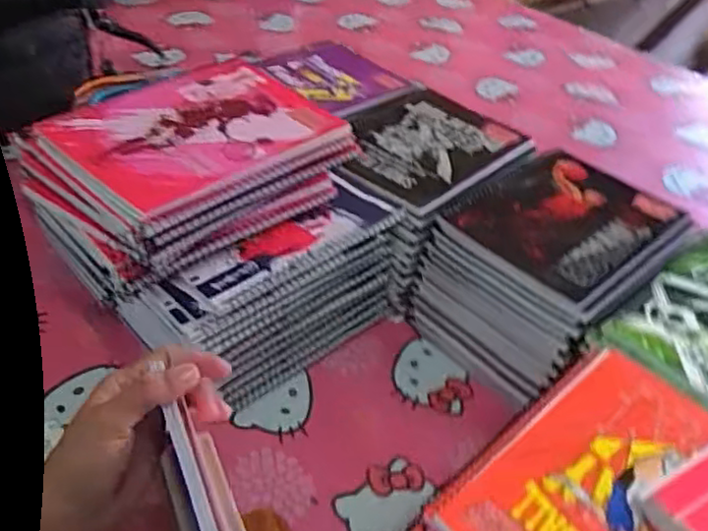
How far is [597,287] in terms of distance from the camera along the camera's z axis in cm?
53.5

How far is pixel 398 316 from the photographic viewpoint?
25.83 inches

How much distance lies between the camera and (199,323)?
1.619 feet

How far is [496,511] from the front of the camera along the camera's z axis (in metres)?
0.387

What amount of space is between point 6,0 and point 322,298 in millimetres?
548

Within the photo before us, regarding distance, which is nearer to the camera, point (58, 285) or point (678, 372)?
point (678, 372)

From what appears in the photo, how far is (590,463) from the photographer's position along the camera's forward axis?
420 mm

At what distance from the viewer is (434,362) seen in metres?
0.621

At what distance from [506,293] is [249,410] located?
0.232m

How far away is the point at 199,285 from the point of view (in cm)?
51.0

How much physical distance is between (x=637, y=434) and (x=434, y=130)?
0.384m

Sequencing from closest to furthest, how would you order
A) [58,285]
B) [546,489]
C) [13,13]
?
[546,489]
[58,285]
[13,13]

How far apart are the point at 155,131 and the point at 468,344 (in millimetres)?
319

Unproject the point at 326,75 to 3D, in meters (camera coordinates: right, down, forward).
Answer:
(-0.032, -0.222, 0.796)

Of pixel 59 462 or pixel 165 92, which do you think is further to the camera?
pixel 165 92

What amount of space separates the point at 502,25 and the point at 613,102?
0.322 meters

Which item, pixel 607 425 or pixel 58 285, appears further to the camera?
pixel 58 285

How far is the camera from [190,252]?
19.72 inches

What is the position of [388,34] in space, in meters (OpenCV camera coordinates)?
(0.060, -0.398, 1.177)

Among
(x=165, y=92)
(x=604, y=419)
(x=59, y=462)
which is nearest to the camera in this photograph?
(x=59, y=462)

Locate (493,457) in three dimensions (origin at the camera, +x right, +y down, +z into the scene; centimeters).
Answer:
(8.4, 11.6, 41.2)

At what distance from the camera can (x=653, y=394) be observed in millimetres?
462

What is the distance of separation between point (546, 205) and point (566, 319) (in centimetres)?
13.5
